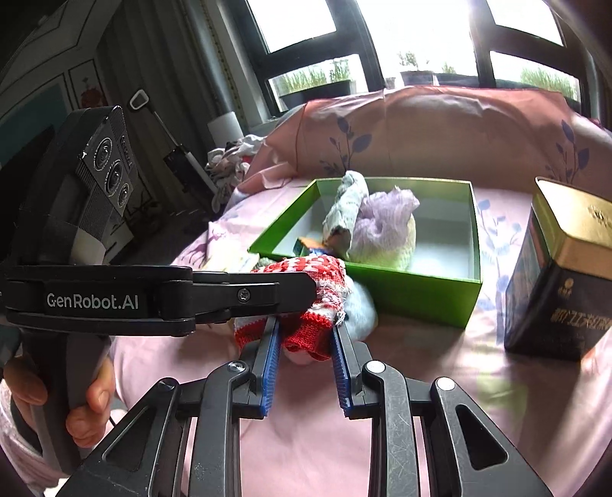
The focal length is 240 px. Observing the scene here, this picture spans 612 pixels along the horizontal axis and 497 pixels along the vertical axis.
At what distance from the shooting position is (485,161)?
14.72 inches

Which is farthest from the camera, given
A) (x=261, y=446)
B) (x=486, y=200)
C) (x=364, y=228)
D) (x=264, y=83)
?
(x=264, y=83)

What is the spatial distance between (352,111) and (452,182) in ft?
1.220

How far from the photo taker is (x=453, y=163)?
0.424 m

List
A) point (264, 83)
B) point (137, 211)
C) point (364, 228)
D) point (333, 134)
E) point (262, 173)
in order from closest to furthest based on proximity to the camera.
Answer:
point (364, 228) → point (333, 134) → point (262, 173) → point (264, 83) → point (137, 211)

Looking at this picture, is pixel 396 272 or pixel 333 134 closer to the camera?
pixel 396 272

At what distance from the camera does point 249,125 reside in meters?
1.267

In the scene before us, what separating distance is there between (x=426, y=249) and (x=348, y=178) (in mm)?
158

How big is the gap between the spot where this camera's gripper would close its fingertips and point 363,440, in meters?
0.128

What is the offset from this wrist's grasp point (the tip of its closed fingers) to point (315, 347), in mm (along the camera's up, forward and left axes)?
(-4, -22, -4)

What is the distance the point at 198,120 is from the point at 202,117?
0.057 meters

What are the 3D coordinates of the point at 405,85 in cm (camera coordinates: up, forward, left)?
(95.7, 92.5, -54.6)

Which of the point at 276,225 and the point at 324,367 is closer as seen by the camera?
the point at 324,367

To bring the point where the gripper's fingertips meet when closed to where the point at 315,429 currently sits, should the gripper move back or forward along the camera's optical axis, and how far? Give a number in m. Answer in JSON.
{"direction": "forward", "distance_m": 0.044}

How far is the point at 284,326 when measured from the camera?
112 millimetres

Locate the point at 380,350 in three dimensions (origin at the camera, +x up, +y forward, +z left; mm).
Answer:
(-90, 219, -76)

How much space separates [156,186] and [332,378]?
2521 millimetres

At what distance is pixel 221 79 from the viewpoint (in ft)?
3.293

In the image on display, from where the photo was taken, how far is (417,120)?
435 millimetres

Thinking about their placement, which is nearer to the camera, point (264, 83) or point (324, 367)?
point (324, 367)

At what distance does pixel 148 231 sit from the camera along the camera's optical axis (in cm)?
194.9

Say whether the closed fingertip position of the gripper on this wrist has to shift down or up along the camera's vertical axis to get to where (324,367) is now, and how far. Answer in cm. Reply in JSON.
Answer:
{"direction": "down", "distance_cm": 7.1}

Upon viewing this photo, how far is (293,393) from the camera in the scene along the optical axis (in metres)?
0.207

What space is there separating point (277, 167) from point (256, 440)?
0.636 metres

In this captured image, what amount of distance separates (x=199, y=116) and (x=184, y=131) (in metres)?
0.245

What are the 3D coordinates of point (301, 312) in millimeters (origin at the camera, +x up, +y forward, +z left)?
(-24, 110, 2)

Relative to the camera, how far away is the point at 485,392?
5.58 inches
